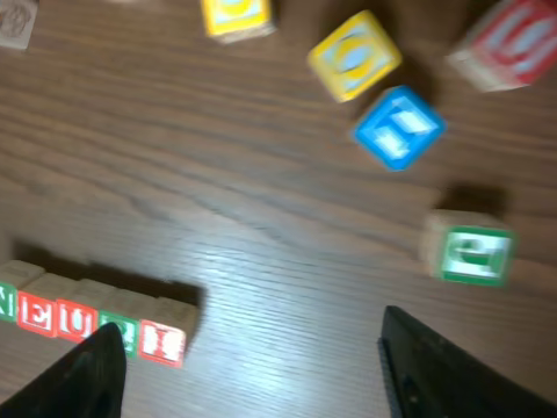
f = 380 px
Query: Relative to the green block @ <477, 245>, is the camera's pointing error a leftward one?
Result: yes
Query: In the camera image, which way should you move to go from the green block @ <477, 245> toward the green-faced cube @ <2, 282>, left or right?
Result: left
Query: Discarding the one that sits lower in the picture, which of the red-faced cube @ <528, 33> or the green block @ <477, 245> is kept?
Result: the red-faced cube
Query: Which way would a fan aimed from the yellow cube @ <355, 56> at the green-faced cube @ <2, 282> push the air, right or left as seen by the camera?
Result: left
Query: Sorting items by how far they are from the camera, closest first, does the red-faced cube @ <528, 33> come after the green-faced cube @ <2, 282>?
Result: no
Query: In the OpenGL convention, where the camera looks down the negative z axis, which object has a z value nearer to zero, the red-faced cube @ <528, 33> or the green-faced cube @ <2, 282>?
Result: the red-faced cube
